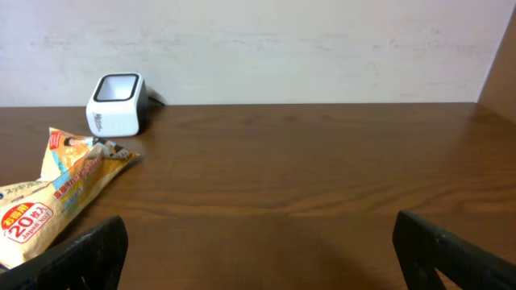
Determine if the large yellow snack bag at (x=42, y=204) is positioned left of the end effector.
yes
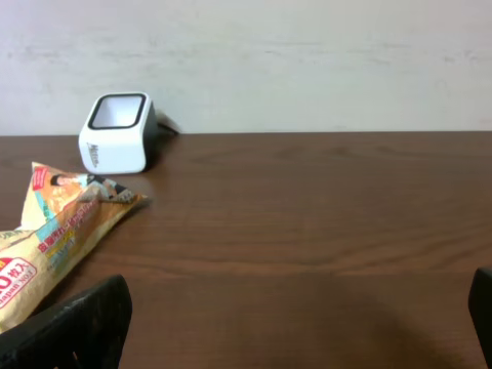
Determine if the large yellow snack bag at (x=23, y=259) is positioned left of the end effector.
yes
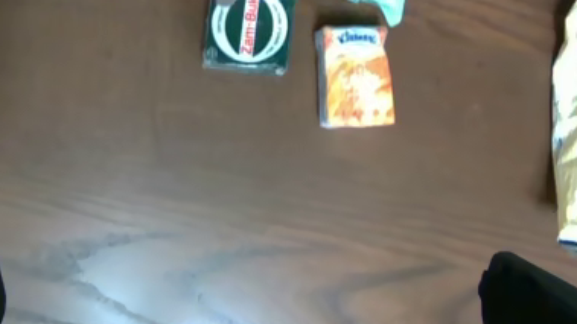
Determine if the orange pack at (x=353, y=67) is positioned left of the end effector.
no
